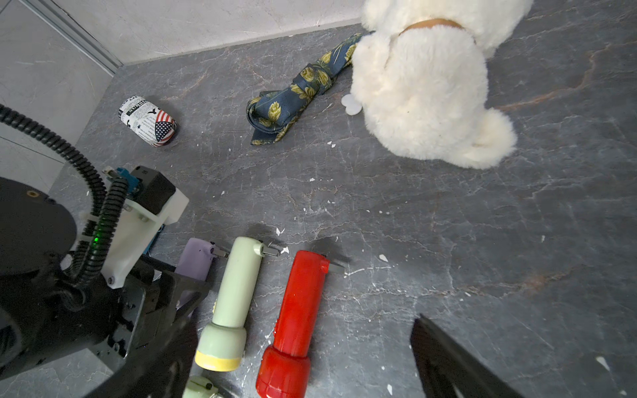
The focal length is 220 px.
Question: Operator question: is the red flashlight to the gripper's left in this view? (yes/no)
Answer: Yes

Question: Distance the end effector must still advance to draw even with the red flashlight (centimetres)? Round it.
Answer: 5

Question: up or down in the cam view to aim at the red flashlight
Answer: down

